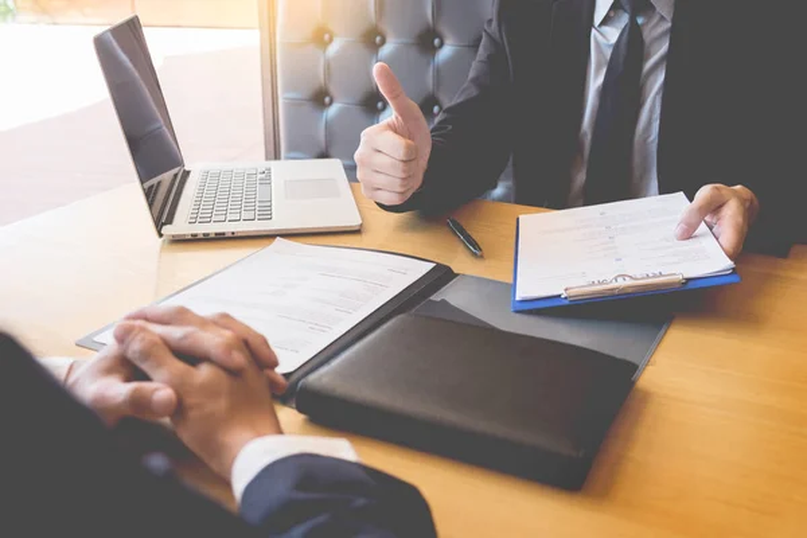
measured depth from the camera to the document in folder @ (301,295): 106.6cm
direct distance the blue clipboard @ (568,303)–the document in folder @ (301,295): 23.9cm
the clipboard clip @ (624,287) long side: 10.9cm
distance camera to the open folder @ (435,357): 92.4cm
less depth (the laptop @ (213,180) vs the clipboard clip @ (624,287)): the clipboard clip
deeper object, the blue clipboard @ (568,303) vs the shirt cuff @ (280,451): the blue clipboard
